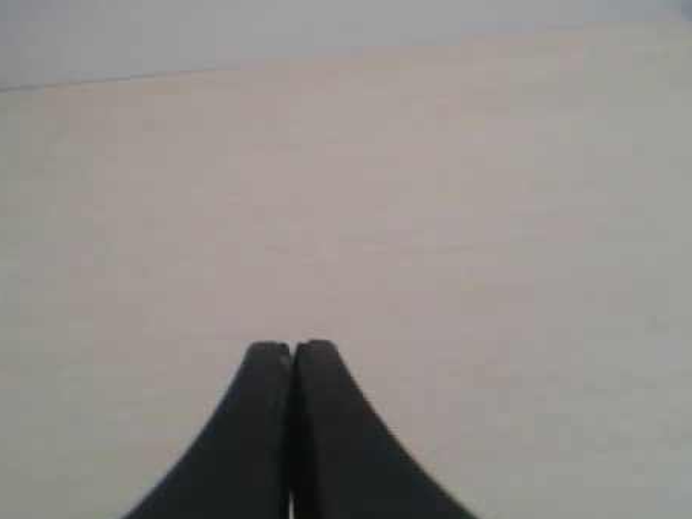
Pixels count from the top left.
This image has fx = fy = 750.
Between point column 649, row 427 and point column 646, row 305, which is nearer the lens?
Options: point column 646, row 305 | point column 649, row 427
point column 649, row 427
Point column 554, row 449 is how far from the camera?
Options: 18.4 centimeters | 59.1 centimeters | 33.0 centimeters
33.0 centimeters
how about point column 186, row 9, is it farther than 35 centimeters from the camera
Options: No | Yes
Yes
